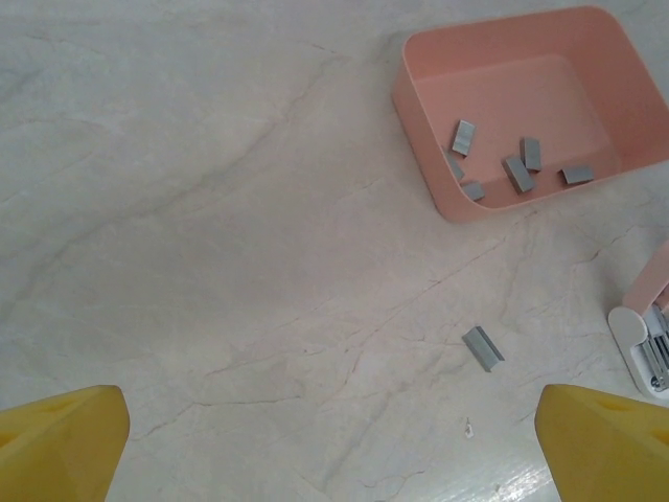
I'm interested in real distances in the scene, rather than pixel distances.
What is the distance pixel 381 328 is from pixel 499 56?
0.23m

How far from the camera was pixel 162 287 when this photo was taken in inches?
9.49

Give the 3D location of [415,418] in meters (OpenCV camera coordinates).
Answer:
(0.052, 0.100, 0.245)

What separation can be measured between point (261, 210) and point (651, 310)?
262 mm

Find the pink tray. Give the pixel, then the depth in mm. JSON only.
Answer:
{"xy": [431, 157], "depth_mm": 264}

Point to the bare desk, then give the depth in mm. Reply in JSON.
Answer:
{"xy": [209, 210], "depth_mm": 258}

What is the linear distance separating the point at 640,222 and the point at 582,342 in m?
0.11

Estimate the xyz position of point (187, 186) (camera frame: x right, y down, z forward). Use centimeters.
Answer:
(-8.9, -4.2, 26.0)

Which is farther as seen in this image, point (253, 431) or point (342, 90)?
point (342, 90)

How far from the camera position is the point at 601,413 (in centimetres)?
7.4

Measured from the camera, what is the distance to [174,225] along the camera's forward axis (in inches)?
9.92

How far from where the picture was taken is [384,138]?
293 millimetres

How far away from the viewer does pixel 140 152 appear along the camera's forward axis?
0.26m

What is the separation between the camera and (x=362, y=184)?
0.28 metres

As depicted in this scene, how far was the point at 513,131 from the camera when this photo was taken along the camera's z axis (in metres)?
0.31

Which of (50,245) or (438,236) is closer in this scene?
(50,245)

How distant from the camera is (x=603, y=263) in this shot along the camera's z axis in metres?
0.30

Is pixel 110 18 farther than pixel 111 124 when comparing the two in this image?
Yes

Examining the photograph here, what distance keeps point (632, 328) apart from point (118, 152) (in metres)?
0.35
